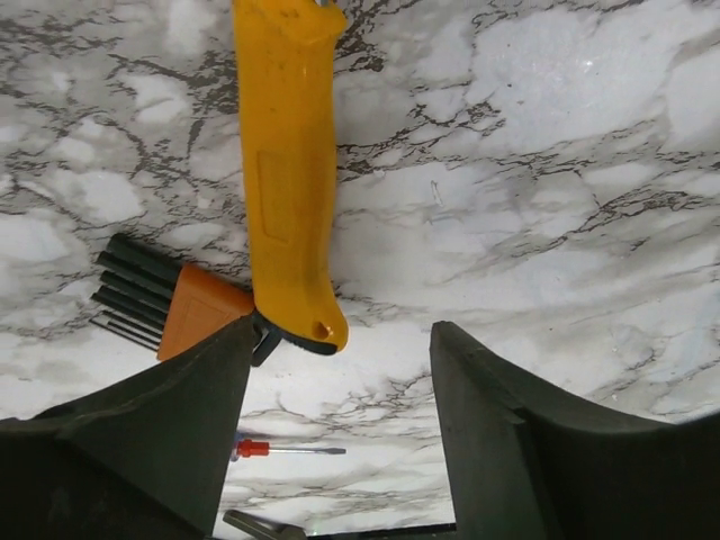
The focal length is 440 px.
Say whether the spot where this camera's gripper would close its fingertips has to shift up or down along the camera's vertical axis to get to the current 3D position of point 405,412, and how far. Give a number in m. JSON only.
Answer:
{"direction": "down", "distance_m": 0.060}

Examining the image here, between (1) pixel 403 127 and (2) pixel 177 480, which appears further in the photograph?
(1) pixel 403 127

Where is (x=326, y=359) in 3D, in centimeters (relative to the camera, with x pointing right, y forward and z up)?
(-1.8, 21.9, -4.2)

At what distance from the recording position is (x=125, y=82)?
12.9 cm

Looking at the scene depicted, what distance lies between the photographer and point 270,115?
11.7cm

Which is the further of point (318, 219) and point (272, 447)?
point (272, 447)

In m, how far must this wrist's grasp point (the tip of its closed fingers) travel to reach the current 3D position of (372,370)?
0.082

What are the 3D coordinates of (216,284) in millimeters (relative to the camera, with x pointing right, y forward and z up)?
(-59, 176, -3)

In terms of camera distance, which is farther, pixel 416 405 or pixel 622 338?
pixel 416 405

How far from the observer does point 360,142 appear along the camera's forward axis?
0.464 ft

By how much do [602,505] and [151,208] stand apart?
159mm

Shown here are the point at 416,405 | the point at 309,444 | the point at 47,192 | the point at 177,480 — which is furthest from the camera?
the point at 309,444

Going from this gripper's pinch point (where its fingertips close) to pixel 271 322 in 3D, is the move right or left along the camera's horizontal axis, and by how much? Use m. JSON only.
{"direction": "left", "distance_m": 0.030}

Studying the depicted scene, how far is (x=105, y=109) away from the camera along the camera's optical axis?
0.440 feet

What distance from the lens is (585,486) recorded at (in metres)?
0.049

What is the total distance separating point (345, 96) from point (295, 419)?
0.190m

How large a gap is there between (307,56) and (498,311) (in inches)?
5.29

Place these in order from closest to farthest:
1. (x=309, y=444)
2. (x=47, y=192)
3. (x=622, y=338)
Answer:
(x=47, y=192) → (x=622, y=338) → (x=309, y=444)

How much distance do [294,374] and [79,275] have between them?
0.352 feet

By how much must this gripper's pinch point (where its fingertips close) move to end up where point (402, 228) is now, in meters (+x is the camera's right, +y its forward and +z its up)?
(0.021, 0.015, 0.036)

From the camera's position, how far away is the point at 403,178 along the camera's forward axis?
15.0 cm

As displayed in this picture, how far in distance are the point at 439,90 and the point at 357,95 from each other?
0.96 inches

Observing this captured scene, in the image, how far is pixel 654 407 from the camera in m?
0.249

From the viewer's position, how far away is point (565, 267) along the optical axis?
0.177m

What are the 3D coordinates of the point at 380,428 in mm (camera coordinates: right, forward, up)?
(11, 265, -92)

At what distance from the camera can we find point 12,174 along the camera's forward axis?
149 millimetres

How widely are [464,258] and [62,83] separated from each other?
145 millimetres
